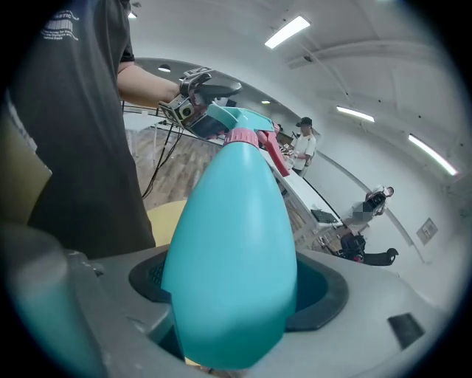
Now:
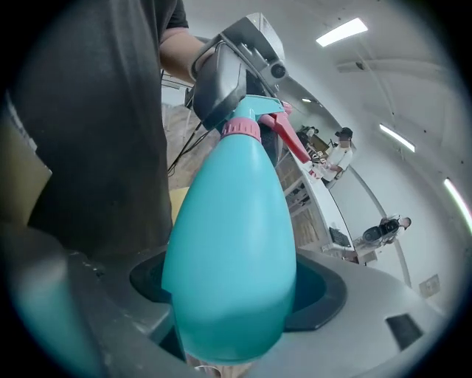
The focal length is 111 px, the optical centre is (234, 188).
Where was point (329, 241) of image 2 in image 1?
[314, 221]
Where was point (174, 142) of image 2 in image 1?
[145, 166]
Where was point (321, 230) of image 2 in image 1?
[306, 215]
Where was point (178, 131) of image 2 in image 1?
[147, 156]
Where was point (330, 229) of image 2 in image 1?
[311, 211]
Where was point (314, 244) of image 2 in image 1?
[303, 228]
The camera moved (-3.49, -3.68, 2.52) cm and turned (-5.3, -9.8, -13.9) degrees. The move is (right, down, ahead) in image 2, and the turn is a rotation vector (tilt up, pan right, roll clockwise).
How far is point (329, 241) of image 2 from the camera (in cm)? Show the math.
Match in image 1: (314, 221)
Lens distortion: too large to triangulate
Depth: about 68.8 cm
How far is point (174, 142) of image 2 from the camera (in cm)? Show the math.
Match in image 1: (145, 166)
Lens distortion: too large to triangulate
Depth: about 192.0 cm
